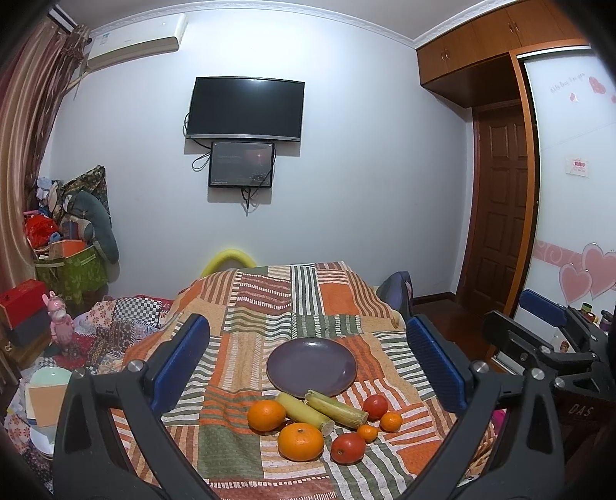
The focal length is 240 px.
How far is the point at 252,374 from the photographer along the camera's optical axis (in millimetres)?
433

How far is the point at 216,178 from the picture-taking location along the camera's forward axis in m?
1.29

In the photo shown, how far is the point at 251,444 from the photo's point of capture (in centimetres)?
26.0

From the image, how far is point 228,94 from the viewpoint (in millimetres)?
1174

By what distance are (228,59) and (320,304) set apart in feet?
5.33

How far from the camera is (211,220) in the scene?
1412 millimetres

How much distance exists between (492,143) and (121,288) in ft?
10.85

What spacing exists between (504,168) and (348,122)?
144.4 cm

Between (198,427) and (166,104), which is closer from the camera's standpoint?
(198,427)

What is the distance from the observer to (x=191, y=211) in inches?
53.63

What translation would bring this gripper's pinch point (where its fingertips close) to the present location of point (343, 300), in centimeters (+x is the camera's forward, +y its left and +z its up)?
(64.7, -11.5, -14.1)

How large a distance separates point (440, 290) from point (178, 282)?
2.35 m

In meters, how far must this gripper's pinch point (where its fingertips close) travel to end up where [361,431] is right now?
0.29

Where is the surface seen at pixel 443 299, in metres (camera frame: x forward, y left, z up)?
(2.142, -1.394, -0.538)

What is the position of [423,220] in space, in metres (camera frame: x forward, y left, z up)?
(1.843, -0.974, 0.238)

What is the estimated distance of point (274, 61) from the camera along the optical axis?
1.24m

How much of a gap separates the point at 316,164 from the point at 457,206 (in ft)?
4.72

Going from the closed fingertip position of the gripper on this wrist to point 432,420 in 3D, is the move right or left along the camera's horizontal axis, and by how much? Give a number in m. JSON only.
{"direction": "right", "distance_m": 0.223}

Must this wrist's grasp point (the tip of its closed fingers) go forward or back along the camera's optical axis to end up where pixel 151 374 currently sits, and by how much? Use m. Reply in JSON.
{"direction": "back", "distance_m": 0.070}

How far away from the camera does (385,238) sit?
1.78m

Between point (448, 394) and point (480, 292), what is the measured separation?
2337mm

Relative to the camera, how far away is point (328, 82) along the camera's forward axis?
137.2 centimetres

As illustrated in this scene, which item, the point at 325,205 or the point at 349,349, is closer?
the point at 349,349

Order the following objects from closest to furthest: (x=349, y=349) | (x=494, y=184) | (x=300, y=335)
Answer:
(x=349, y=349)
(x=300, y=335)
(x=494, y=184)

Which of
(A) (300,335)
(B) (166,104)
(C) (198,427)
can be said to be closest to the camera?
(C) (198,427)

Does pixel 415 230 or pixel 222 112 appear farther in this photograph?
pixel 415 230

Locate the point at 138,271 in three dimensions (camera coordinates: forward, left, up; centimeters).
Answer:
(133.2, 119.2, -16.2)
